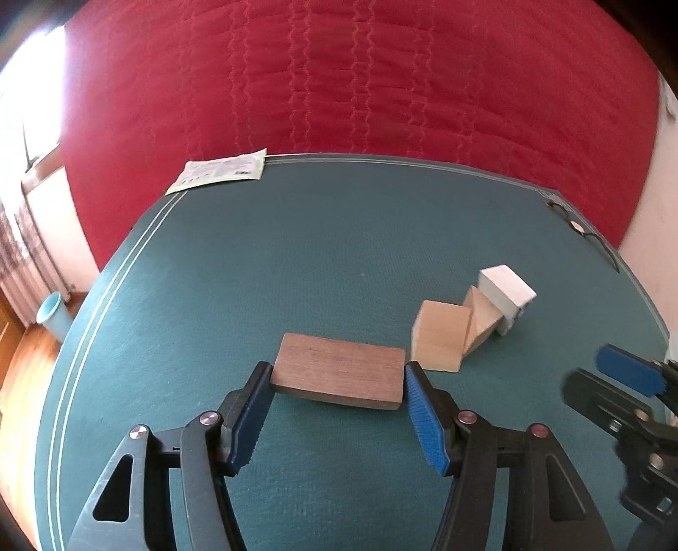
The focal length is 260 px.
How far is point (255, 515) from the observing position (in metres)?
0.09

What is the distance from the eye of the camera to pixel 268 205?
260 millimetres

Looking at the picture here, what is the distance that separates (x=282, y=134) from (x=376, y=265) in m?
0.32

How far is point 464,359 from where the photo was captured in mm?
148

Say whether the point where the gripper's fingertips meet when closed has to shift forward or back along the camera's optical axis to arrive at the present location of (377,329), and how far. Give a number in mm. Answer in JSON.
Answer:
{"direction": "forward", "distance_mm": 30}

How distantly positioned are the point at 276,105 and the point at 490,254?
382 millimetres

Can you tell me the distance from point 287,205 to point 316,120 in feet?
0.71

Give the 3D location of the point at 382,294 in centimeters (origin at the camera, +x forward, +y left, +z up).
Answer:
(18.1, -2.8, 0.3)

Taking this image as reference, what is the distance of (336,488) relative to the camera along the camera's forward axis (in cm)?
9.9

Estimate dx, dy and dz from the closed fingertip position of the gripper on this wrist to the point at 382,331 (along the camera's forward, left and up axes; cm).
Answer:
(3.0, -2.5, 1.5)

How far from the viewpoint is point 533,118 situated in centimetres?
32.0

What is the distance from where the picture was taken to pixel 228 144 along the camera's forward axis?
1.205ft

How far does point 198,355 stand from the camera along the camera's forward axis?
0.14 metres

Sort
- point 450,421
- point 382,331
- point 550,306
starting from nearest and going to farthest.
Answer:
point 450,421 < point 382,331 < point 550,306

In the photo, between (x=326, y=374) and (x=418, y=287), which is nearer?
(x=326, y=374)

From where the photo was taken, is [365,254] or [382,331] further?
[365,254]

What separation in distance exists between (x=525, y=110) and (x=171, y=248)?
0.61 metres

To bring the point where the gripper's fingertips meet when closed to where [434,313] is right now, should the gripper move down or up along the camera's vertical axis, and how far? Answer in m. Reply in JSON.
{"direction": "up", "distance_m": 0.026}

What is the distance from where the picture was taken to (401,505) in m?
0.09

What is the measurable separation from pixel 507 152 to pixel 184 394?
59.6cm

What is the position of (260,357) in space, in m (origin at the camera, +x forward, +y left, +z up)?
(0.144, 0.047, -0.034)

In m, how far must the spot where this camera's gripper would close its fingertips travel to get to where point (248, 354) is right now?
0.06

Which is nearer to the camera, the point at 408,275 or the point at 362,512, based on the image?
the point at 362,512

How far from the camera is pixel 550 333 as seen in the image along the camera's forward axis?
0.16m

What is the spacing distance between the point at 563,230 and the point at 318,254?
0.37m

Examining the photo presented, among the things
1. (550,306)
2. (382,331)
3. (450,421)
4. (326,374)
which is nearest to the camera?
(450,421)

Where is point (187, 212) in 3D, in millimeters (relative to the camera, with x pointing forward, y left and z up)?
(255, 178, 100)
